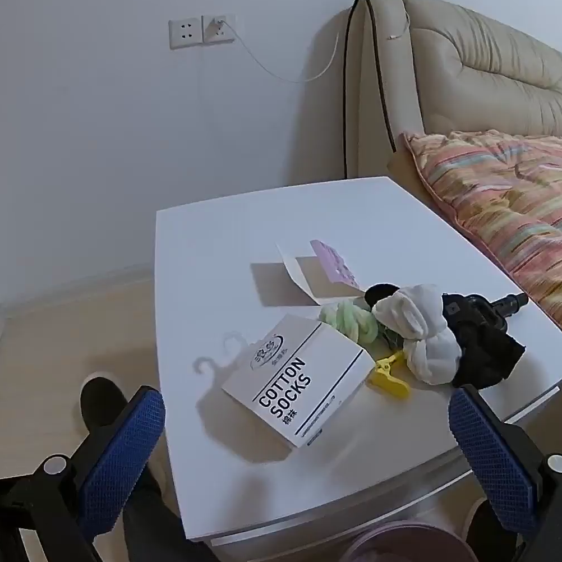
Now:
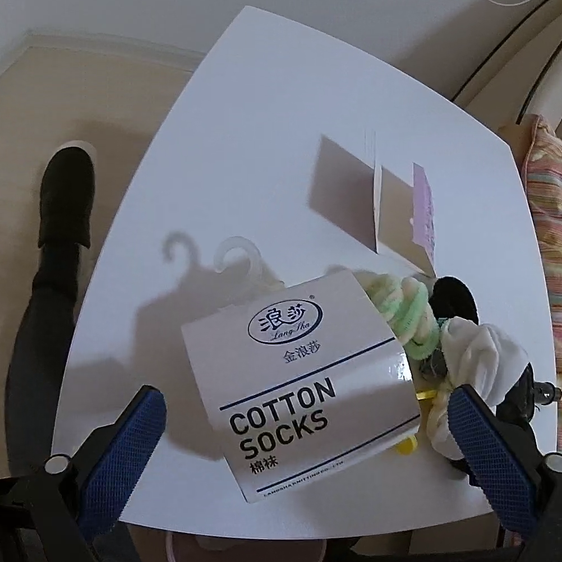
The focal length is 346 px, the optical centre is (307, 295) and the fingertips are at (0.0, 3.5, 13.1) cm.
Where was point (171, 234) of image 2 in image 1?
[195, 360]
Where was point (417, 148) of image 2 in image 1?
[311, 228]
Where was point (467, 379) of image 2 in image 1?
[408, 328]
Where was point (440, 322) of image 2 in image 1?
[370, 310]
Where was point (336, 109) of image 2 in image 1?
[248, 244]
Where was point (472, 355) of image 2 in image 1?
[396, 311]
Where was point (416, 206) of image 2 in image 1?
[324, 264]
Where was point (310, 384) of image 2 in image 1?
[289, 365]
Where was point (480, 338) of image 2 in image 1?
[394, 298]
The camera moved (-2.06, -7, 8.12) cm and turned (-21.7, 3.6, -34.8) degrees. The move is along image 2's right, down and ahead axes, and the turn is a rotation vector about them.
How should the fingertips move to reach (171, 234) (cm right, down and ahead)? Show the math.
In image 1: (195, 360)
Lens distortion: small
With the camera's turn undone = (195, 360) rotated by (21.7, -3.6, 34.8) degrees = (189, 147)
Shift in y = 147 - 234 = -87 px
Pixels from centre = 147 - 295 = -148 px
Depth = (focal length * move down - pixels from centre * move ahead) / shift = (346 * (-7) - (-148) * 8.12) / (-87) = (-2422 - (-1201.76)) / (-87) = -1220.24 / (-87) = 14.0 cm
Right of the camera: about -5.9 cm
Down from the camera: about -2.7 cm
Offset = (right, down, depth) - fingertips = (-5.9, -2.7, 14.0) - (0.0, 3.5, 13.1) = (-5.9, -6.2, 0.9) cm
Would closing now pinch that exact spot? no
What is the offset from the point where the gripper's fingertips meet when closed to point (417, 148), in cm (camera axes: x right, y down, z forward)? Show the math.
In image 1: (311, 228)
Lens distortion: too large to triangulate
Depth by eye: about 25.0 cm
Right of the camera: about 8.8 cm
Down from the camera: about -11.8 cm
Offset = (right, down, depth) - fingertips = (8.8, -11.8, 25.0) - (0.0, 3.5, 13.1) = (8.8, -15.3, 11.9) cm
Would closing now pinch that exact spot? no
